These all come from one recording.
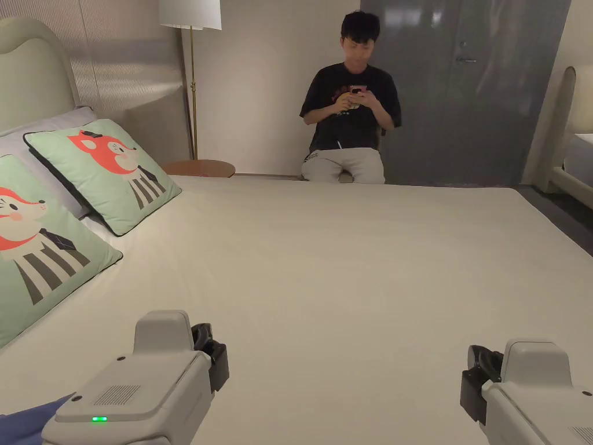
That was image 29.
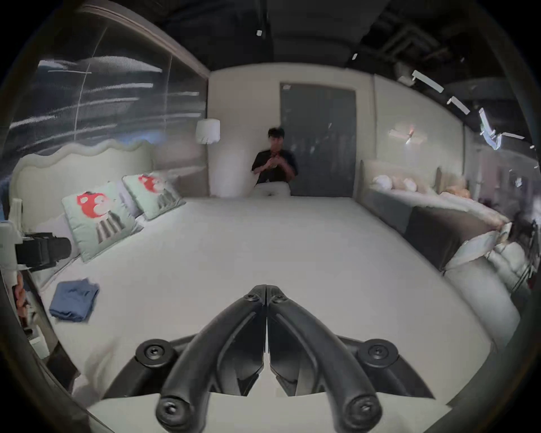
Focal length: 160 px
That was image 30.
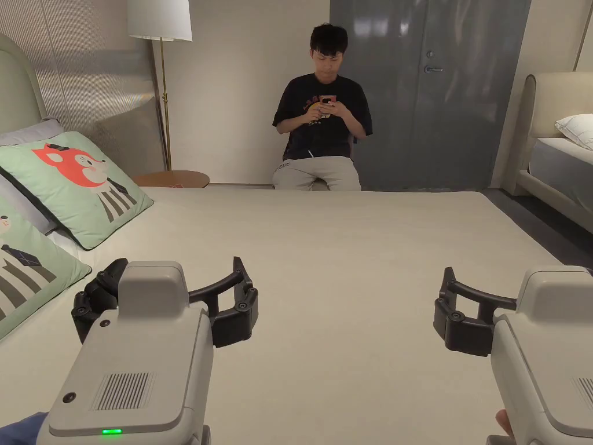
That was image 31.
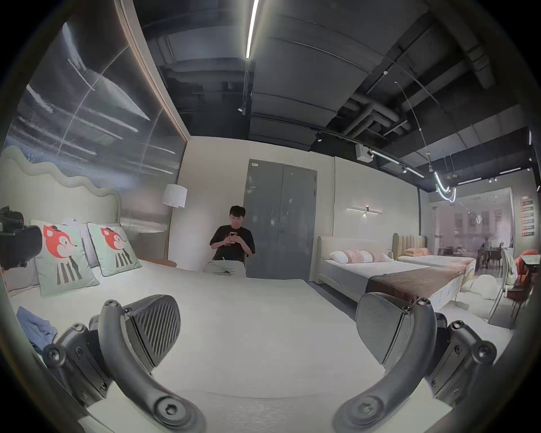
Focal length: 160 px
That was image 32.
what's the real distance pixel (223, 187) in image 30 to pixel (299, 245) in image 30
8.6 feet.
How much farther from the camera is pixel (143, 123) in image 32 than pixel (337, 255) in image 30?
2.7 feet.
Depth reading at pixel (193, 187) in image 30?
7.8 feet.
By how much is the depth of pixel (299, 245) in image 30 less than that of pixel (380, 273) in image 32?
3.6 feet.
